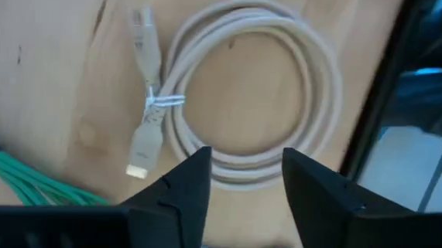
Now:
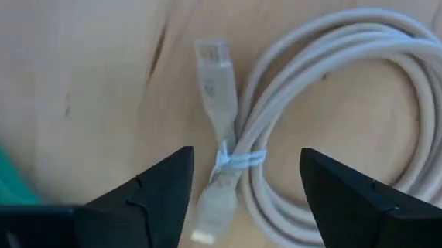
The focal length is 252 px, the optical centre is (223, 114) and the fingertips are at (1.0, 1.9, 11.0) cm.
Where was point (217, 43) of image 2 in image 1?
[144, 9]
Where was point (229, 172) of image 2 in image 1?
[154, 111]
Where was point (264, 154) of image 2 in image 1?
[183, 99]
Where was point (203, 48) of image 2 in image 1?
[134, 12]
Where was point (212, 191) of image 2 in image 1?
[141, 127]
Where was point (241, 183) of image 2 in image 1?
[166, 121]
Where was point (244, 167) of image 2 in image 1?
[167, 106]
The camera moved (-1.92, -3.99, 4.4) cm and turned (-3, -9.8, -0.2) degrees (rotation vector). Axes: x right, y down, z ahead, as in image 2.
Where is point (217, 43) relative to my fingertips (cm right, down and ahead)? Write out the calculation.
In image 1: (144, 9)
Lens distortion: small
Without the rotation = (144, 9) rotated by (3, 9.8, 0.2) degrees = (188, -3)
Disparity in y = -3 - 43 = -46 px
Pixels from centre = -3 - 114 = -117 px
Depth = (focal length × move down - pixels from centre × move ahead) / disparity = (252 × (-3.99) - (-117) × 4.4) / (-46) = (-1005.48 - (-514.8)) / (-46) = -490.68 / (-46) = 10.7 cm
Right of the camera = (x - centre x) × depth / focal length = (217 - 223) × 10.7 / 252 = -0.3 cm
Down from the camera = (y - centre y) × depth / focal length = (43 - 114) × 10.7 / 252 = -3.0 cm
Offset = (right, down, depth) - fingertips = (-0.3, -3.0, 10.7) - (1.0, 1.9, 11.0) = (-1.3, -4.9, -0.3) cm
Would the fingertips close on that exact spot? no
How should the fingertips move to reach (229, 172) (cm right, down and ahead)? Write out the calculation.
In image 1: (154, 111)
Lens distortion: small
Without the rotation = (154, 111) rotated by (3, 9.8, 0.2) degrees = (199, 98)
Disparity in y = 98 - 172 = -74 px
Pixels from centre = 98 - 114 = -16 px
Depth = (focal length × move down - pixels from centre × move ahead) / disparity = (252 × (-3.99) - (-16) × 4.4) / (-74) = (-1005.48 - (-70.4)) / (-74) = -935.08 / (-74) = 12.6 cm
Right of the camera = (x - centre x) × depth / focal length = (229 - 223) × 12.6 / 252 = 0.3 cm
Down from the camera = (y - centre y) × depth / focal length = (172 - 114) × 12.6 / 252 = 2.9 cm
Offset = (right, down, depth) - fingertips = (0.3, 2.9, 12.6) - (1.0, 1.9, 11.0) = (-0.7, 1.0, 1.6) cm
Would the fingertips close on that exact spot? maybe
